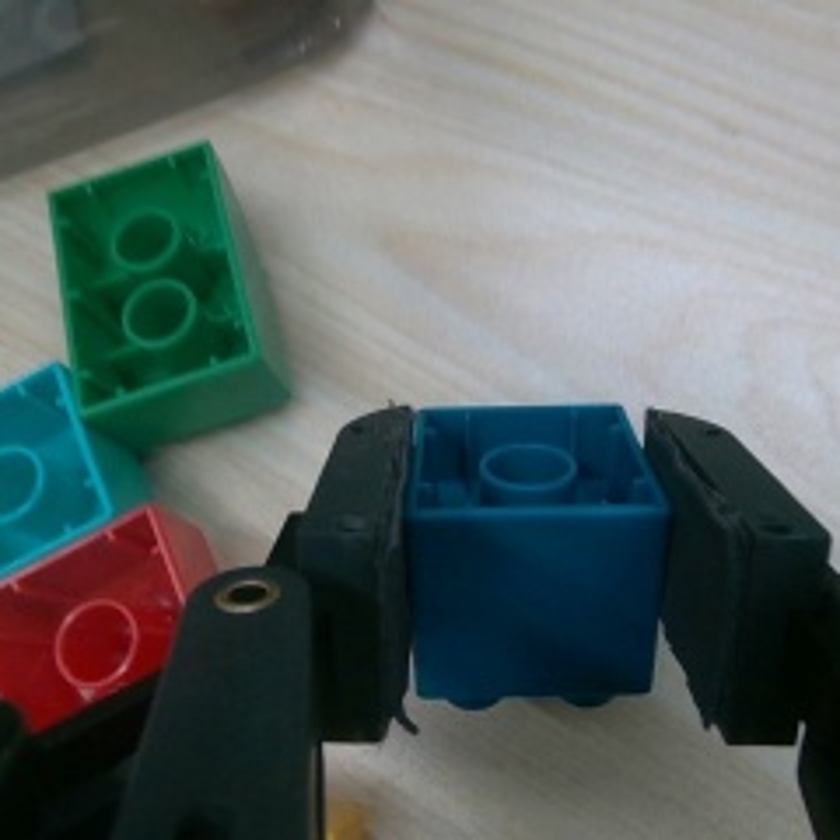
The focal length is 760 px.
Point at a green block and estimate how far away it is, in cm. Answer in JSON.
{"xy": [169, 309], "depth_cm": 13.6}
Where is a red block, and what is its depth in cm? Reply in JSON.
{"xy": [75, 621], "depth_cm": 11.5}
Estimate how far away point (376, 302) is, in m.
0.154
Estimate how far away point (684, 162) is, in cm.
15.9
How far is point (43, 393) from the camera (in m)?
0.130
